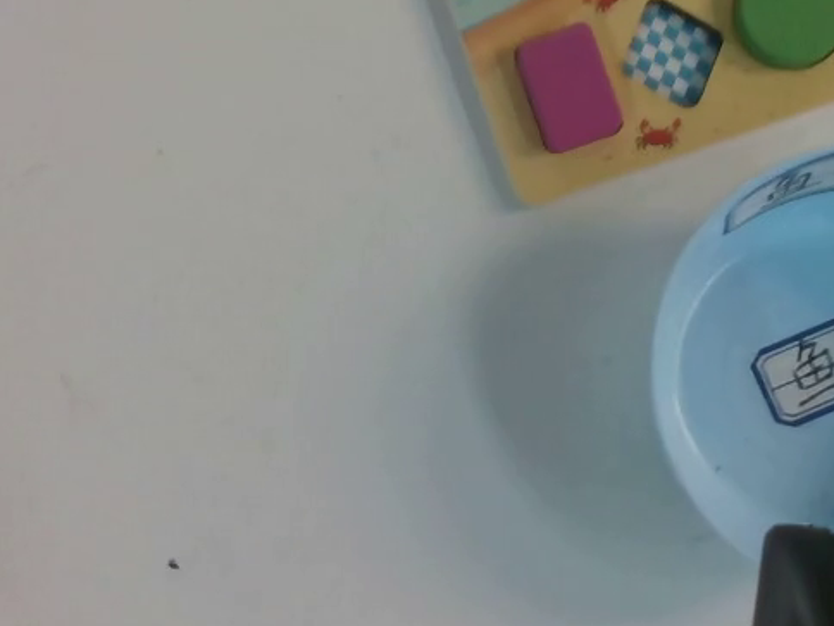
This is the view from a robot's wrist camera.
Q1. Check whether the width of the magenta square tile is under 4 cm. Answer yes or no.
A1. yes

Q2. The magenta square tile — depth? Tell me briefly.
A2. In camera coordinates, the magenta square tile has a depth of 31.0 cm.

